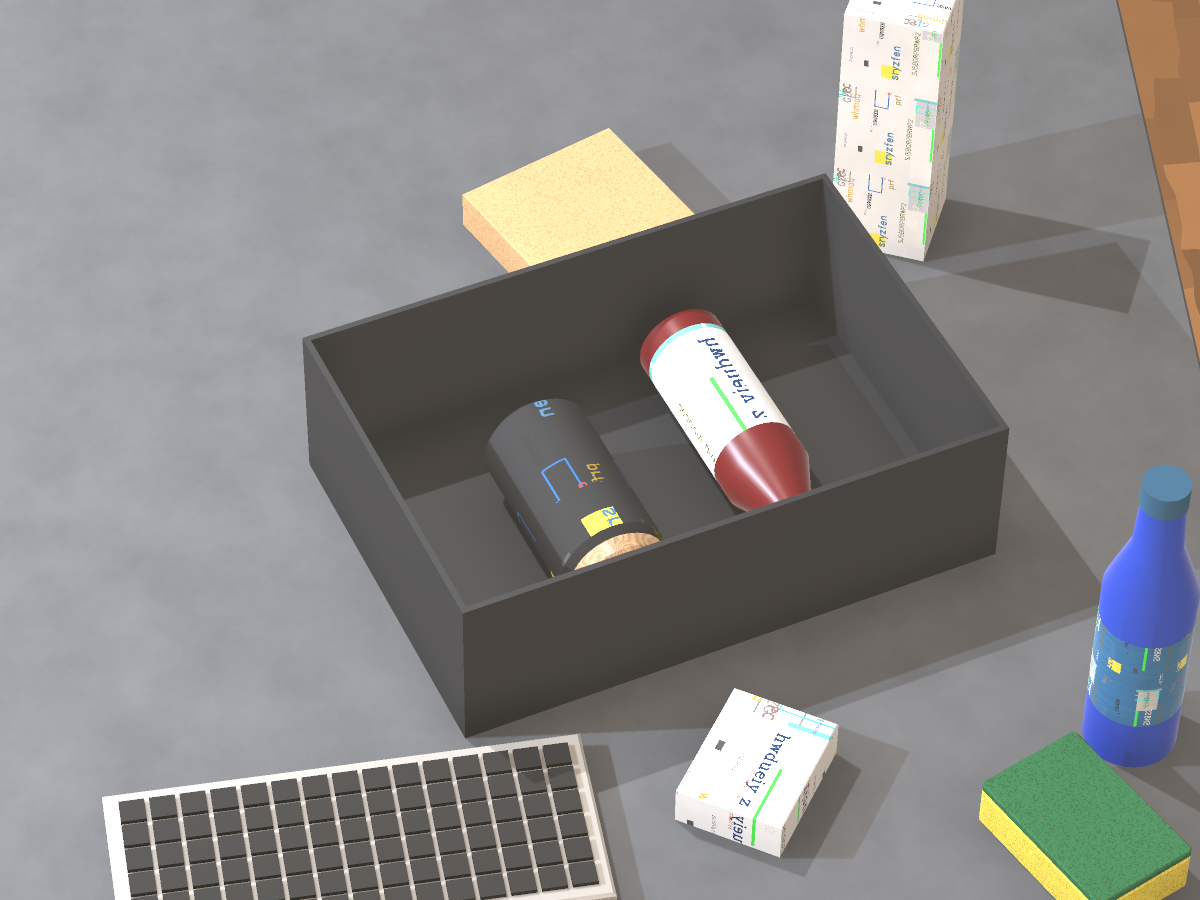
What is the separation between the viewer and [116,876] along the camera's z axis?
268.2cm

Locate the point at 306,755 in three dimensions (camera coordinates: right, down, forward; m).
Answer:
(-0.185, 0.192, 2.766)

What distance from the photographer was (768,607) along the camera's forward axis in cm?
282.1

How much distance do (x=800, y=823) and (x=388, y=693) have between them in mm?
279

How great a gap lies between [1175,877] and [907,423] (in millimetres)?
412

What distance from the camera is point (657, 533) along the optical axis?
282.1 cm

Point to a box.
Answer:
[897,117]

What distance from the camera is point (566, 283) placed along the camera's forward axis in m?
2.92

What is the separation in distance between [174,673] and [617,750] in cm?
29.0

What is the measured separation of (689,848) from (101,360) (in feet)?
1.89

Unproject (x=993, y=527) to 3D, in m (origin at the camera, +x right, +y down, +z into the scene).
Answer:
(0.257, 0.051, 2.867)

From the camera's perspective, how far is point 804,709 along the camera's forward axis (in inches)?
110.06

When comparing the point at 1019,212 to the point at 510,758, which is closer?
the point at 510,758

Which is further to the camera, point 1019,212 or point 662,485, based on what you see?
point 1019,212

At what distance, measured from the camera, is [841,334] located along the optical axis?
3.01 m

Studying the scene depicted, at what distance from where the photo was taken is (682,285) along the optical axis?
297.1 centimetres

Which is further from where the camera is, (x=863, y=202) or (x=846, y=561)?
(x=863, y=202)

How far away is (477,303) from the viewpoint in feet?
9.49
